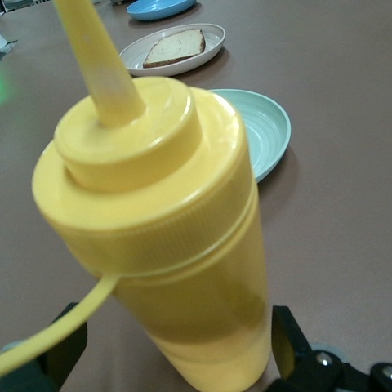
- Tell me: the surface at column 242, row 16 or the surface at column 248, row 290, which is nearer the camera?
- the surface at column 248, row 290
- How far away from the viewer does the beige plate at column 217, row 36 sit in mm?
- 572 mm
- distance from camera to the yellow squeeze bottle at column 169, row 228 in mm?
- 72 mm
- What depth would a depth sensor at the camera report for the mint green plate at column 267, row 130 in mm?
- 344 mm
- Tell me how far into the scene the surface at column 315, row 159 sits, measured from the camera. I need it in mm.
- 310 mm
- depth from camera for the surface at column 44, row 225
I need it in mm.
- 331 mm
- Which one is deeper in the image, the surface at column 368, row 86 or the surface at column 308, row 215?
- the surface at column 368, row 86
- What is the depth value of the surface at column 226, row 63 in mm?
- 520 mm
